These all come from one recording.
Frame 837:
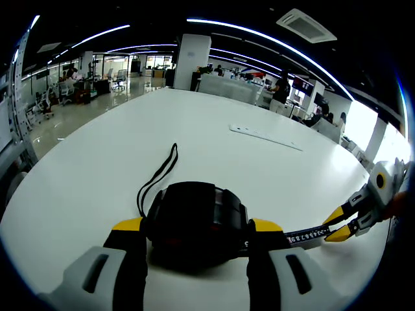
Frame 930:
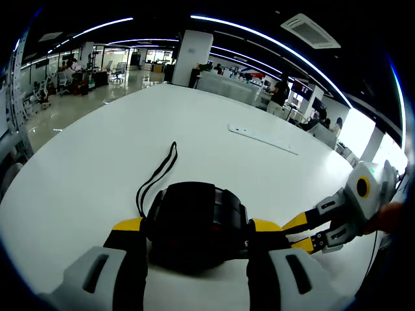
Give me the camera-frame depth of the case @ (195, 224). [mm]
Roughly 74 mm
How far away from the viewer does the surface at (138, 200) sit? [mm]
Roughly 161 mm
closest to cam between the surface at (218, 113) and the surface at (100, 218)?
The surface at (100, 218)
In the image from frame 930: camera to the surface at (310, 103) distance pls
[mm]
Roughly 2939 mm
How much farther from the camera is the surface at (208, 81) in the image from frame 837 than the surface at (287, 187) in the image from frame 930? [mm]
684 mm
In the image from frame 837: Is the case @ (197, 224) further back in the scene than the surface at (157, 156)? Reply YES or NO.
NO
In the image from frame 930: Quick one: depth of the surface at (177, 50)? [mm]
Roughly 4028 mm
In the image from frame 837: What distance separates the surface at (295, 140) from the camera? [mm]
Roughly 494 mm
